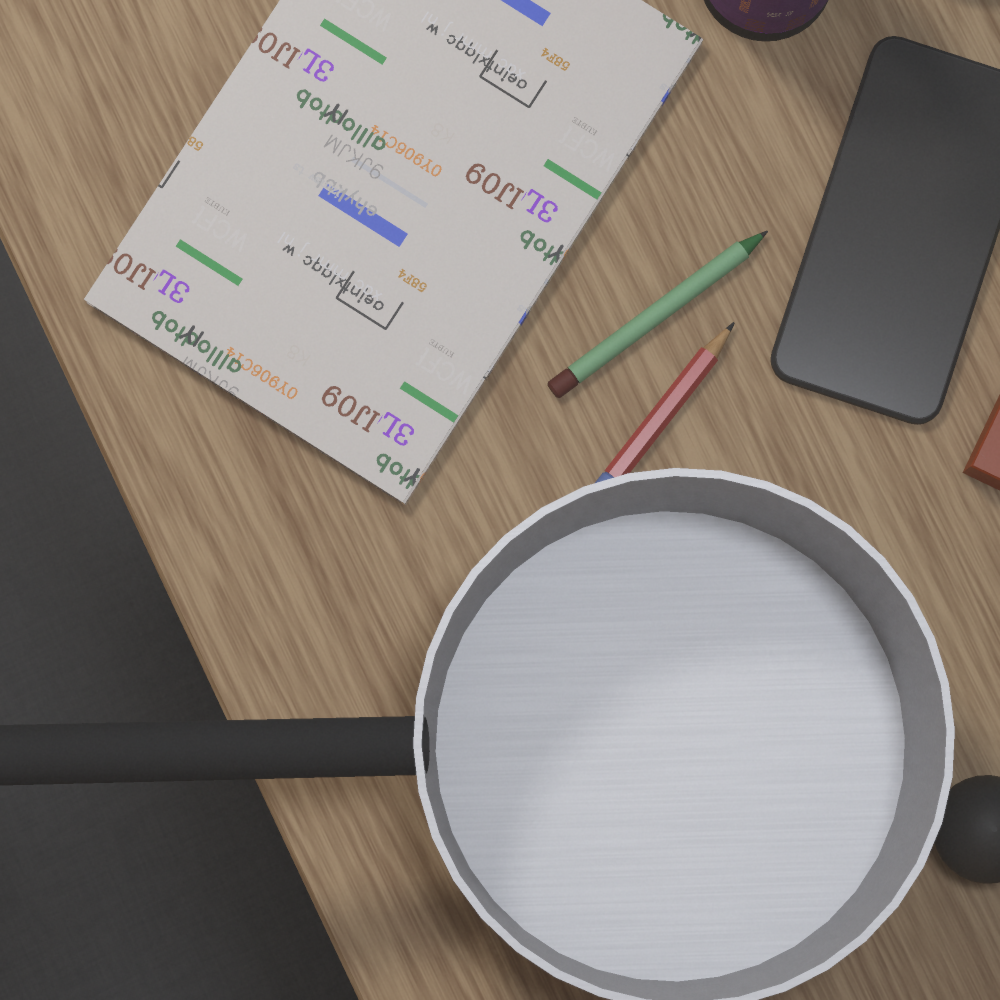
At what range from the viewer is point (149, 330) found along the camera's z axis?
1.423 m

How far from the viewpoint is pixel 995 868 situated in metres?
1.376

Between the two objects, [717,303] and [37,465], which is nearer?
[717,303]

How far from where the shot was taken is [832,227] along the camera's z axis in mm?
1428

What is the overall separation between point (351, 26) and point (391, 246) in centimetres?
9.2

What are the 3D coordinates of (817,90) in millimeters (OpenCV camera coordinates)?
(130, -167, 1442)

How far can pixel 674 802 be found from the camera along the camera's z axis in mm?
1411

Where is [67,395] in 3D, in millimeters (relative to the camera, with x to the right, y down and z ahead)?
(-266, -64, 2172)

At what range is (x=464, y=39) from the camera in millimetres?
1434

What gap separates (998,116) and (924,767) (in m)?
0.273

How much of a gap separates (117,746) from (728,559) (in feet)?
0.908

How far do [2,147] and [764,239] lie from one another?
31.3 centimetres

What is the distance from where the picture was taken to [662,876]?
1408mm

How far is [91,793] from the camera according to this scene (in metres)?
2.149

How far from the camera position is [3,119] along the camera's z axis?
1.442 metres

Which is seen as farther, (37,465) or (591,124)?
(37,465)

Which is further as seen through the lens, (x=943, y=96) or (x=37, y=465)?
(x=37, y=465)
